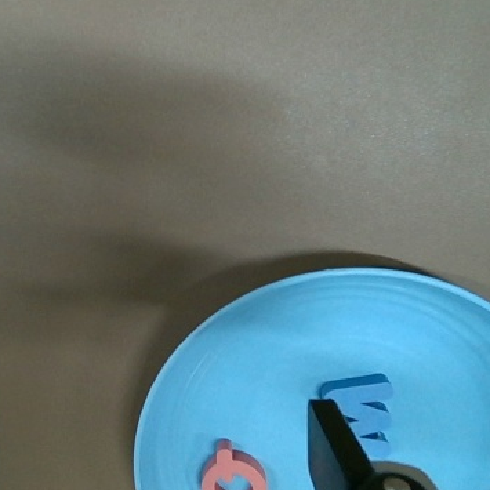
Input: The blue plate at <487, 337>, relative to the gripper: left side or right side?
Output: Right.
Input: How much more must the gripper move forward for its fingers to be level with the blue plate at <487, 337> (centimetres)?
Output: 6.6 cm.
